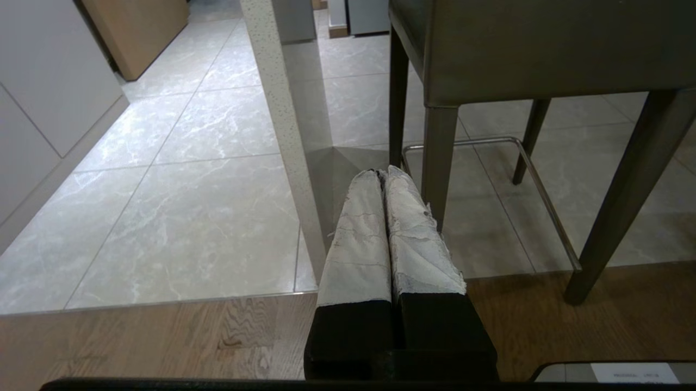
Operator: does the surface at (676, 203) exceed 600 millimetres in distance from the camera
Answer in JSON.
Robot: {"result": true}
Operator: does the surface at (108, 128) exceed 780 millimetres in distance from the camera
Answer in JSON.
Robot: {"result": true}
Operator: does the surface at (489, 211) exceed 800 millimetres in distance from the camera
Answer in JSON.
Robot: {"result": true}
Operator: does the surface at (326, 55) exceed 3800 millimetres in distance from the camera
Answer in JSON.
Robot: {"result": false}
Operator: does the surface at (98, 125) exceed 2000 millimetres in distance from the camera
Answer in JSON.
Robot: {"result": false}
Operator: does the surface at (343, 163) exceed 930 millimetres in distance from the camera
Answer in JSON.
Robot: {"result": true}
